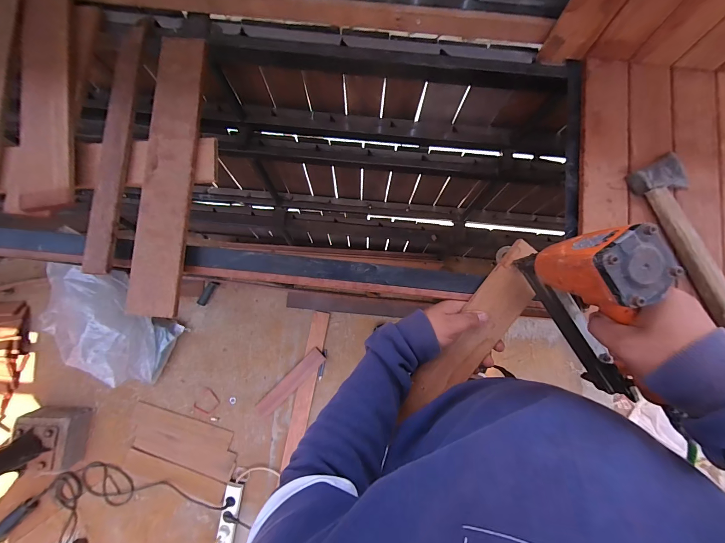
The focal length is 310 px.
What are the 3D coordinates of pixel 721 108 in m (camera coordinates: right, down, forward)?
(0.536, -0.244, 0.459)

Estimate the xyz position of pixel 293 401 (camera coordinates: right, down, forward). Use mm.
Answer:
(-264, 501, 1179)

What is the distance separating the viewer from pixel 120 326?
3.337ft

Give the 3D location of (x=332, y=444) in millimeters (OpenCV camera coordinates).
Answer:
(-34, 194, 344)

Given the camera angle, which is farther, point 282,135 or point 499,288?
point 282,135

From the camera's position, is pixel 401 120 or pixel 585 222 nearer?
pixel 585 222

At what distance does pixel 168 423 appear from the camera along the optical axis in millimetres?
1161

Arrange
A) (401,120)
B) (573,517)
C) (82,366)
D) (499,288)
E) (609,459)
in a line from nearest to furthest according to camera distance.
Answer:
(573,517) < (609,459) < (499,288) < (401,120) < (82,366)

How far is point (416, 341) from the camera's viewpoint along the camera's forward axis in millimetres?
404

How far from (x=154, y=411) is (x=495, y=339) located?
51.08 inches

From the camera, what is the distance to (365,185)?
0.911m

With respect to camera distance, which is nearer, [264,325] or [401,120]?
[401,120]

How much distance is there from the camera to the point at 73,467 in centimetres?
106.8

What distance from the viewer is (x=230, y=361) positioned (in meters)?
1.200

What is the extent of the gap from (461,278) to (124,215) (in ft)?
1.581

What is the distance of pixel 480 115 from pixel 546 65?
183 mm

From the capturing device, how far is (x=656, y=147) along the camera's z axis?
1.485 ft

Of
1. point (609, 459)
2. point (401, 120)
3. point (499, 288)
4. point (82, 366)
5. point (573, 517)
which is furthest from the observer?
point (82, 366)

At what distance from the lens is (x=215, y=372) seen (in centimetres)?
120.4

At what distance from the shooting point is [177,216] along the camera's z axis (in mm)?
420

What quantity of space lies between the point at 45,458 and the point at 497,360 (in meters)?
1.635

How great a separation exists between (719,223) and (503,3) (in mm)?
445

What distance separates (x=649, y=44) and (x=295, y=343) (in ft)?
3.945
